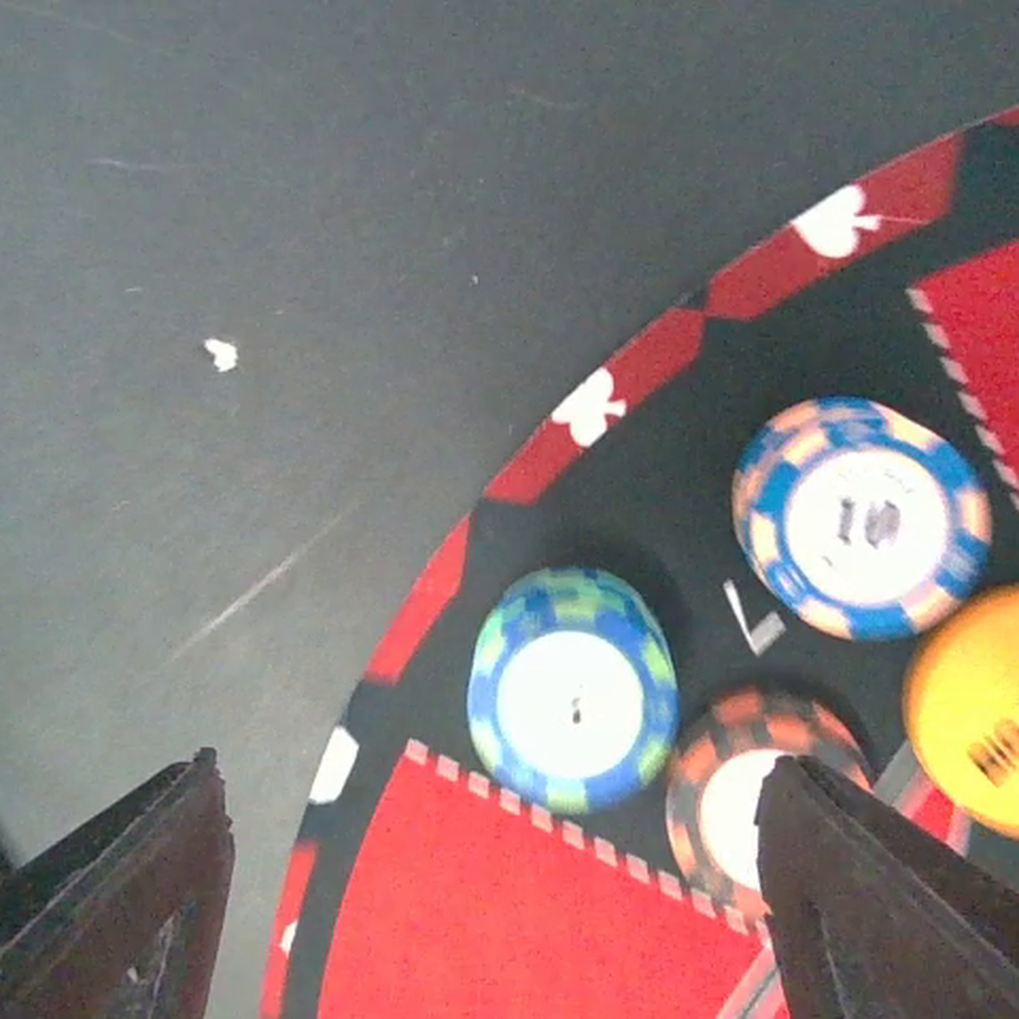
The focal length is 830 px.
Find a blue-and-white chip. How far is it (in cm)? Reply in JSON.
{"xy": [574, 705], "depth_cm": 15.5}
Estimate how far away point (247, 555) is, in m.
0.184
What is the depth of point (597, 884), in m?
0.177
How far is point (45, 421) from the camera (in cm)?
18.9
